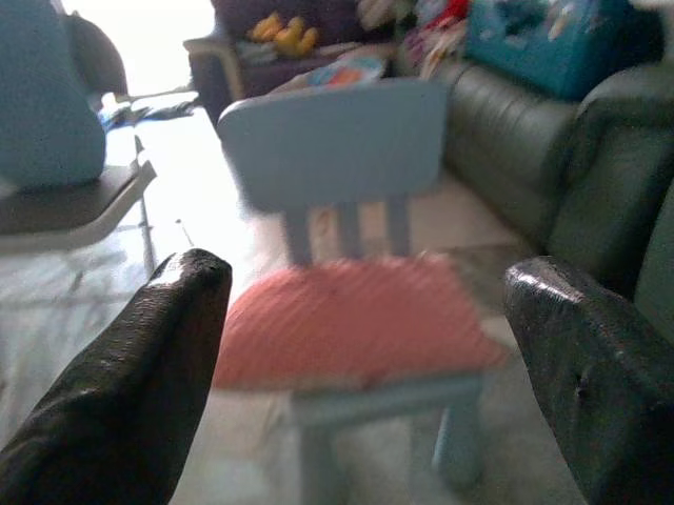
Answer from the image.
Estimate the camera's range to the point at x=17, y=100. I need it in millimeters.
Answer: 851 millimeters.
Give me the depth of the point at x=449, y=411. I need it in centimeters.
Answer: 67.9 centimeters.
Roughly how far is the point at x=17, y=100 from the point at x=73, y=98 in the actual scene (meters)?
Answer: 0.101 meters.
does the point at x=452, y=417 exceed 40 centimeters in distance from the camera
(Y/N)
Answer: Y.
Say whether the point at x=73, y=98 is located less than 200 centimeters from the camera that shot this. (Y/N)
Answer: Y.
